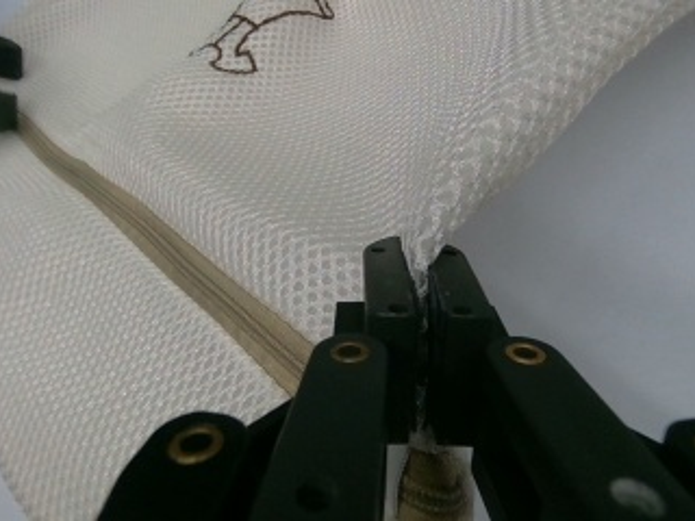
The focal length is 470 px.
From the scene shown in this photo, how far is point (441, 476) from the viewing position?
8.9 centimetres

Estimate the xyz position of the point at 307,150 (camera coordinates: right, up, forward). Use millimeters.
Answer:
(-19, 53, 228)

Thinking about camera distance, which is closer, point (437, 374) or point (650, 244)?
point (437, 374)

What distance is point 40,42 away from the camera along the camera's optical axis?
0.313m

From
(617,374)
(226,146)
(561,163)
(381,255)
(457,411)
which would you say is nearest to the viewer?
(457,411)

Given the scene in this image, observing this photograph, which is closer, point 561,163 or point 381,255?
point 381,255

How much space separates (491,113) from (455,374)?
0.075 m

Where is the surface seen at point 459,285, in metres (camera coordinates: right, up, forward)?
(0.021, -0.005, 0.089)

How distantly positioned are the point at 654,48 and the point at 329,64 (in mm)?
155

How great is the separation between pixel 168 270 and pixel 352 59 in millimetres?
144

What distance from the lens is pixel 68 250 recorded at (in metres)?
0.219

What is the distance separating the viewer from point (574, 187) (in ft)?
0.597

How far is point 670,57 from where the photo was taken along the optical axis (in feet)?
0.650

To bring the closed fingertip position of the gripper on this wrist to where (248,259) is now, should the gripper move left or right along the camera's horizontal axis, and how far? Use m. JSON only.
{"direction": "left", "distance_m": 0.051}

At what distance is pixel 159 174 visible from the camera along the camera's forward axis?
224 mm

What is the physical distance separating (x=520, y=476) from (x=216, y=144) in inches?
8.45

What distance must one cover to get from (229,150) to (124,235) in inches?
2.46

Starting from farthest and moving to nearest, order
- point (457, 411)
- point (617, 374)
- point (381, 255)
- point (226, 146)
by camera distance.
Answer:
point (226, 146) > point (617, 374) > point (381, 255) > point (457, 411)

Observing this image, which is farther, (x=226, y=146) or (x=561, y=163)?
(x=226, y=146)

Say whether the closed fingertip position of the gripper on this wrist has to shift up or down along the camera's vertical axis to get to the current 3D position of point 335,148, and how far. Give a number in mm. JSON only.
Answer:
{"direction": "up", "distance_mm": 60}

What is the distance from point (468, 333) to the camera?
0.256 ft

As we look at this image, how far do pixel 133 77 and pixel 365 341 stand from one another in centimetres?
27.2

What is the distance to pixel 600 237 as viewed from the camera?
0.172 m

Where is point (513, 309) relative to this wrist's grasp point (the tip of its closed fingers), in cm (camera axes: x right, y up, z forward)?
(4.6, -1.1, 5.5)

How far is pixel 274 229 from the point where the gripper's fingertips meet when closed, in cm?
8.3

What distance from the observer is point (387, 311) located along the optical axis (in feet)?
0.268

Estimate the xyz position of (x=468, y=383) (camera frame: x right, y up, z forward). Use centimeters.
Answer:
(2.1, -2.1, 8.0)
